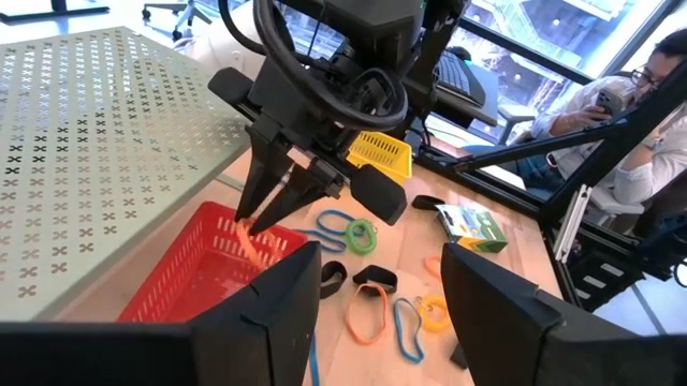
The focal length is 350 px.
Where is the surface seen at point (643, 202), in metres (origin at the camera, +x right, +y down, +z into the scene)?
(1.008, 0.018, 1.166)

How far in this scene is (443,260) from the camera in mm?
103

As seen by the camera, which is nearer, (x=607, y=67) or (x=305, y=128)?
(x=305, y=128)

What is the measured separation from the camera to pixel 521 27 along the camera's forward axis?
3.027 m

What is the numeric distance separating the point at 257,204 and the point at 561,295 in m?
0.532

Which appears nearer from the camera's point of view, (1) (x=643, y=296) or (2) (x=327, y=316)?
(2) (x=327, y=316)

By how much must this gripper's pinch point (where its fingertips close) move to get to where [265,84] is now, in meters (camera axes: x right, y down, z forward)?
(-0.064, -0.094, 0.121)

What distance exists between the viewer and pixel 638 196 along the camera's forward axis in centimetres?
111.6

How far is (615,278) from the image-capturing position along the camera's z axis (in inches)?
28.52

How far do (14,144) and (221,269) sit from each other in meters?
0.201

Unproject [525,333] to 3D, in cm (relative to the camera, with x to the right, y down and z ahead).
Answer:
(3.3, 2.6, 6.4)

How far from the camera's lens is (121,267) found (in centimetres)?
33.2

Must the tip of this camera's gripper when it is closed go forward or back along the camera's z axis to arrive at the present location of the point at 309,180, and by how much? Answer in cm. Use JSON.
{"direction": "forward", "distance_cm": 15.5}

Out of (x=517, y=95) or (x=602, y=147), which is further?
(x=517, y=95)

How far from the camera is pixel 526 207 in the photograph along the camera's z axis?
0.715 m

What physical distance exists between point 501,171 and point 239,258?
678 millimetres

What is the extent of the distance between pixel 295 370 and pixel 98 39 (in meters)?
0.418

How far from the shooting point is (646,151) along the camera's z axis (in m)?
1.090

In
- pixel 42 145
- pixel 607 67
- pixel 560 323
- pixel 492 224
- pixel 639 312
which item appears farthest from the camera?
pixel 607 67

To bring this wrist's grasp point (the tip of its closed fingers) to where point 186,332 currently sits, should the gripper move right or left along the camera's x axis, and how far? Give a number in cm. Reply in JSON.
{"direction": "left", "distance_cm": 2.6}

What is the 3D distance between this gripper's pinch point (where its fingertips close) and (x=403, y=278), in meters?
0.366

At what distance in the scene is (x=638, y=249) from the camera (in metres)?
0.721

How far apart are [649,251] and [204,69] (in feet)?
2.870

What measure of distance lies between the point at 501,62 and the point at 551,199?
303.9cm

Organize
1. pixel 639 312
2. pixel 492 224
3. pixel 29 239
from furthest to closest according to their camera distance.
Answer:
pixel 639 312
pixel 492 224
pixel 29 239

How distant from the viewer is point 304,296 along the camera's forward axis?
0.264ft

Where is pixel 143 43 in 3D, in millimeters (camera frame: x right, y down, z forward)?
(-225, -170, 380)
